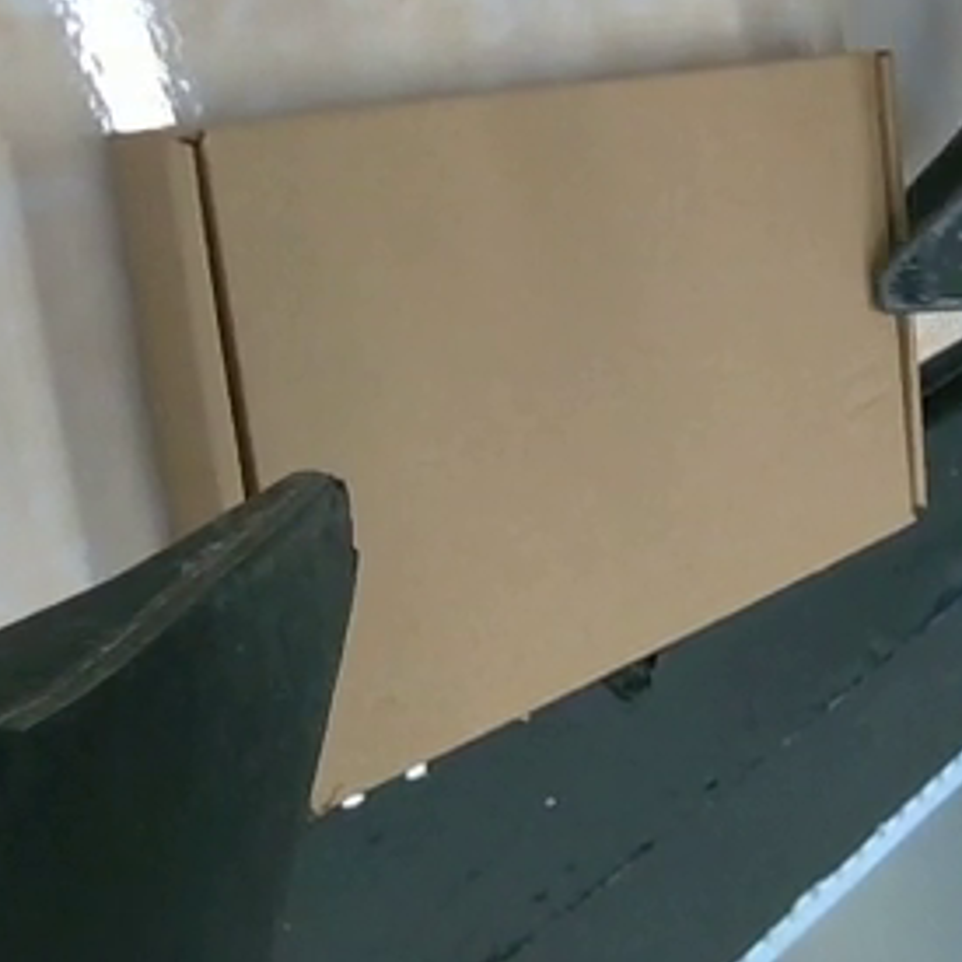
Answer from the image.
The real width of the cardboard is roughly 13.1 cm.
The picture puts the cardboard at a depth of 29.8 cm.
